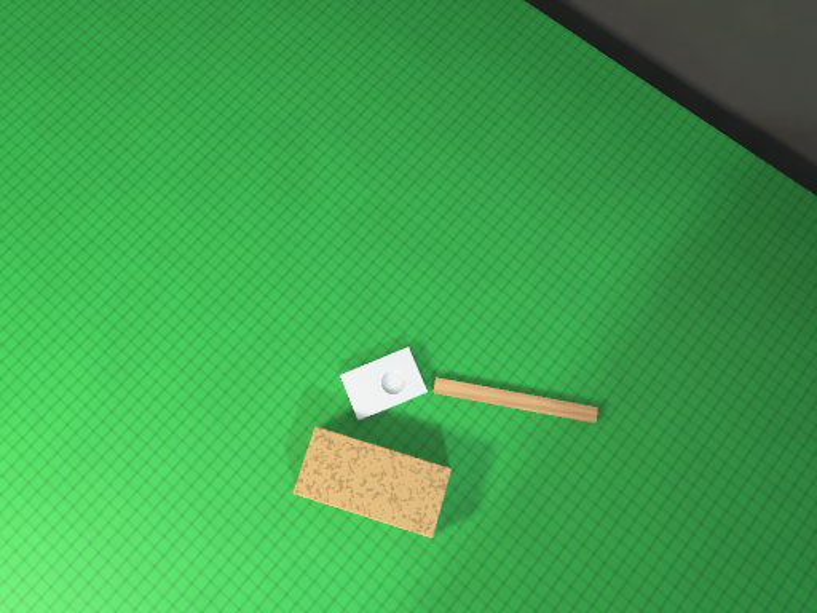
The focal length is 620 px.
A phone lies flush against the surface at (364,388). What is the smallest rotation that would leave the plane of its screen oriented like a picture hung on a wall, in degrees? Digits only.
90
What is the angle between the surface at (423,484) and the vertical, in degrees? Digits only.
90
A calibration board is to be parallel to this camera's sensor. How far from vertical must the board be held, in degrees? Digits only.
76
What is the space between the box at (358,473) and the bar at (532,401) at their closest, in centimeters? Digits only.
7
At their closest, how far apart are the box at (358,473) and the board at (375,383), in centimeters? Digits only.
2
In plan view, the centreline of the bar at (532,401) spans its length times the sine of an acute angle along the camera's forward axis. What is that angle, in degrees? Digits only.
11
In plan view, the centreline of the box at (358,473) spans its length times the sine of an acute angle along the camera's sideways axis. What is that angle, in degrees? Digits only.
71
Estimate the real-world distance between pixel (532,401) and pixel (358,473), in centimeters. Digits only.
19
